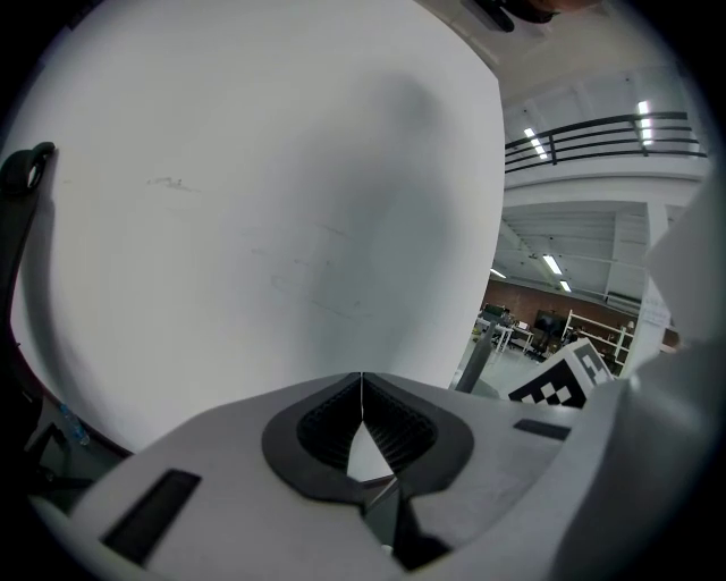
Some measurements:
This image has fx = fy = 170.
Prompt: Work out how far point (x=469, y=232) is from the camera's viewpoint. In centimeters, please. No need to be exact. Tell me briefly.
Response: Point (x=469, y=232) sits about 38 cm away.

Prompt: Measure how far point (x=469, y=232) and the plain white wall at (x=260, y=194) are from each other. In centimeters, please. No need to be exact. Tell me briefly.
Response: Around 46 cm.

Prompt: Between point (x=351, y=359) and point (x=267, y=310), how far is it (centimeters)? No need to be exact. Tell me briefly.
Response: Around 19 cm, point to point.

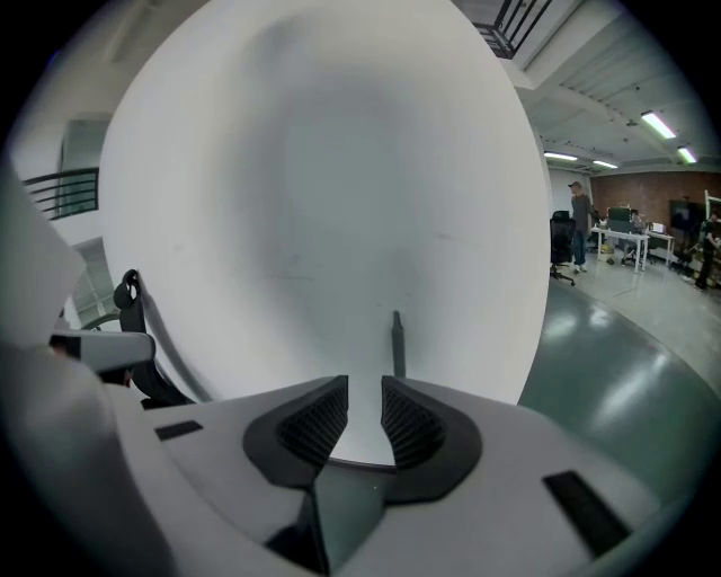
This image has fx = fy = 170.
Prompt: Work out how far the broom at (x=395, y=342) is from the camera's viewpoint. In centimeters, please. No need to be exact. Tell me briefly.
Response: The broom at (x=395, y=342) sits about 28 cm away.

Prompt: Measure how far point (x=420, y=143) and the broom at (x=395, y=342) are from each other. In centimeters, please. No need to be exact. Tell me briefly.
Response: Around 30 cm.

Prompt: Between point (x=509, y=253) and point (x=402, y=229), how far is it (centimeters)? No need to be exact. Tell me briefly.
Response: Around 16 cm, point to point.

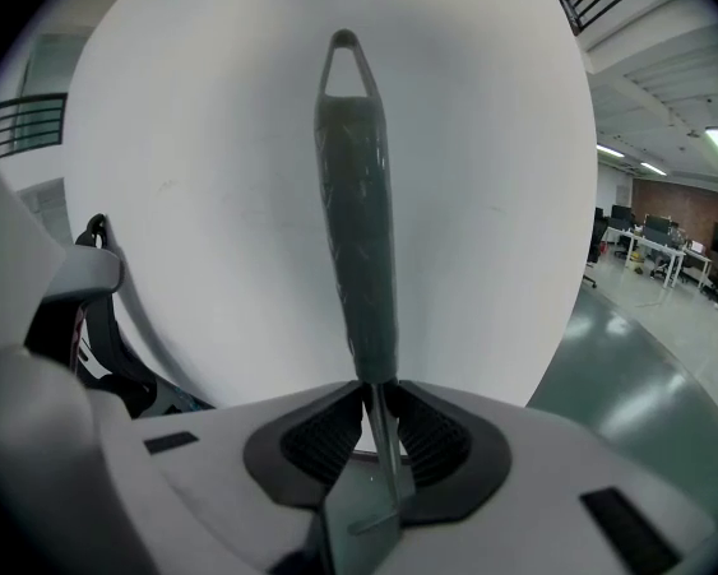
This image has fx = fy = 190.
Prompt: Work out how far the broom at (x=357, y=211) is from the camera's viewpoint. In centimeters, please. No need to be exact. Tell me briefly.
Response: The broom at (x=357, y=211) sits about 7 cm away.

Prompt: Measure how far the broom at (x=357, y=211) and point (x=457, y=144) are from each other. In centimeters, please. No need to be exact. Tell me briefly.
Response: Around 21 cm.

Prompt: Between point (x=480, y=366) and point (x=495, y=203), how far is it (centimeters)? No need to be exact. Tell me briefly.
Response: Around 29 cm, point to point.

